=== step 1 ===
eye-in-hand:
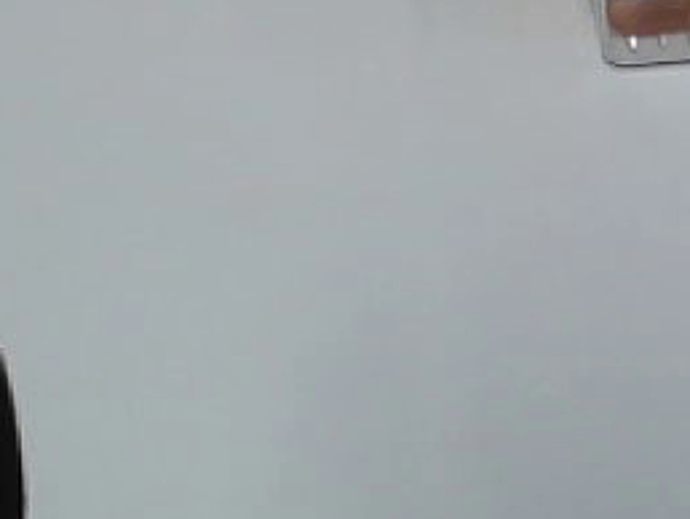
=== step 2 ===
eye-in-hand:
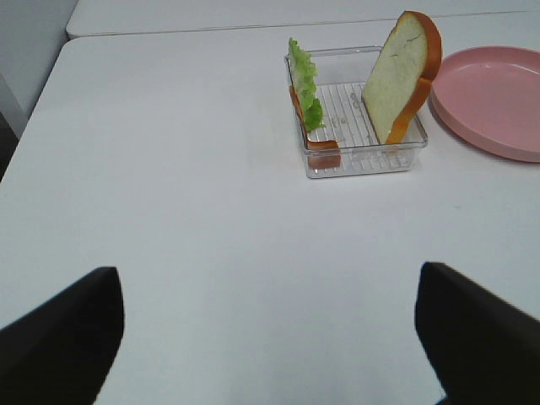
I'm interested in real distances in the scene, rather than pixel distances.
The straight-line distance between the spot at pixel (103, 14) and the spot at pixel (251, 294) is 57.7 centimeters.
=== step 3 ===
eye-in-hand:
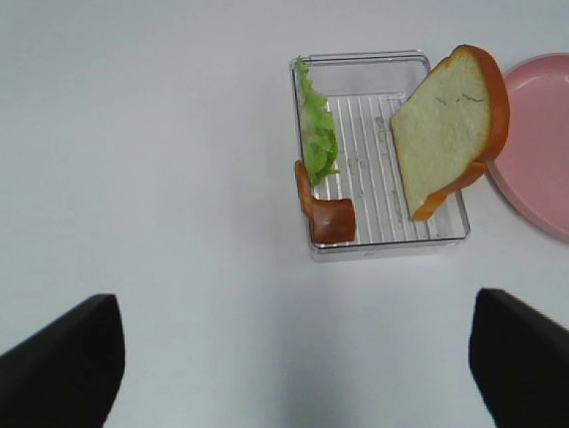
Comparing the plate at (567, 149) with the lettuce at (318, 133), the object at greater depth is the plate.
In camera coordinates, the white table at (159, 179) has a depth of 45.2 centimeters.
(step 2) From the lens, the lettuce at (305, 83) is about 47.6 centimeters away.
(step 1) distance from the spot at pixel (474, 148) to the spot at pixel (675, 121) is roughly 7.0 centimeters
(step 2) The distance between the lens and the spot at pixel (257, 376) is 33.3 centimeters.
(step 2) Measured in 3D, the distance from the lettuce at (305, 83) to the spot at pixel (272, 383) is 31.0 centimeters.
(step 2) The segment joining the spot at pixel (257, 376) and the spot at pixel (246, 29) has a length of 53.1 centimeters.
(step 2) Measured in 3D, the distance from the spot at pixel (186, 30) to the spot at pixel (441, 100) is 40.8 centimeters.
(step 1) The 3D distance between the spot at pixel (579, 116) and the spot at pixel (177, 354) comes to 15.4 centimeters.
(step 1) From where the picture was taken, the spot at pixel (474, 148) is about 44.3 centimeters away.
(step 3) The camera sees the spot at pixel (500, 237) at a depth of 44.6 centimeters.
